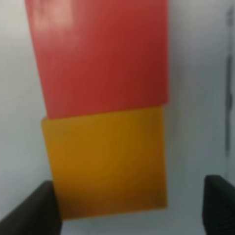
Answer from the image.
How far do the fingertips need to slide left or right to match up with the orange cube at [108, 161]? No need to be exact. Spell it out. Answer: left by six millimetres
Lining up with the red cube at [98, 54] — what's the left/right and up/down move for the gripper? No need to be exact. Spell it out. Answer: left by nine millimetres / up by fifty-seven millimetres
In the eye-in-hand camera, how far vertically is the orange cube at [108, 161] from the gripper's approach line? No need to be exact. Spell it out. Answer: up by twenty-three millimetres
